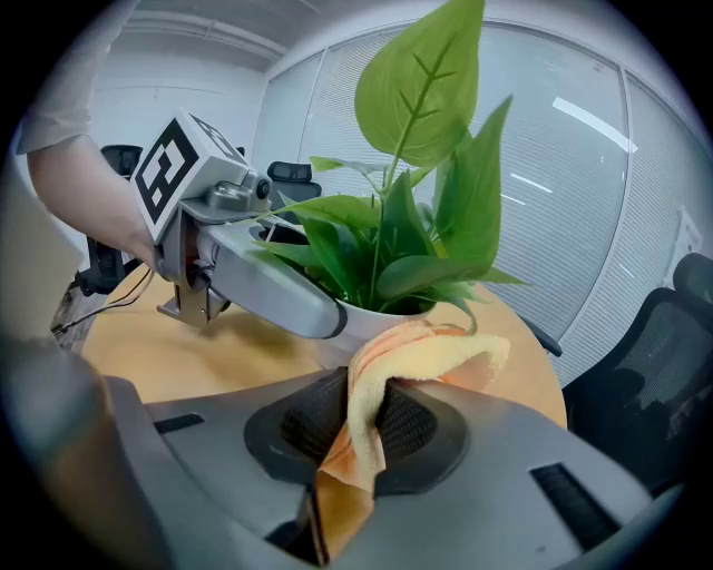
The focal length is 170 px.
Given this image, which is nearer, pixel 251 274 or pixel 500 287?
pixel 251 274

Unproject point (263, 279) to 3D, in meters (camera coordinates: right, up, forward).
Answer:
(-0.053, 0.002, 0.087)

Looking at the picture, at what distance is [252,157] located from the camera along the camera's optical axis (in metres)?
1.696

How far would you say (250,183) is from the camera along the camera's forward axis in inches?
4.41

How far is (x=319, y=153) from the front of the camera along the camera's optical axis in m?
1.106

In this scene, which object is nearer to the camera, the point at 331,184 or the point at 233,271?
the point at 233,271

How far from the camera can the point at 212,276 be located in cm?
9.0

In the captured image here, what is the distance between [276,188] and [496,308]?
4.809ft

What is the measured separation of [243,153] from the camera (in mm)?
924

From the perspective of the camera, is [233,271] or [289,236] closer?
[233,271]

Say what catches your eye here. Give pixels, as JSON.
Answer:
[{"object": "orange-yellow terry cloth", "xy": [419, 354]}]

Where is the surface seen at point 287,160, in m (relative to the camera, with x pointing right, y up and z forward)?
(-0.664, 1.155, 1.311)

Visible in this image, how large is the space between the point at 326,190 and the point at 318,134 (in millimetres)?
511

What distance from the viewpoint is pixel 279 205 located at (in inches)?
44.34

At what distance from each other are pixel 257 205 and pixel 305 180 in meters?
1.288

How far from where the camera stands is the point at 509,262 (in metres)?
0.667

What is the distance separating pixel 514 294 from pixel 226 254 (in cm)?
106.1

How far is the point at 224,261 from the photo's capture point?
8.5cm
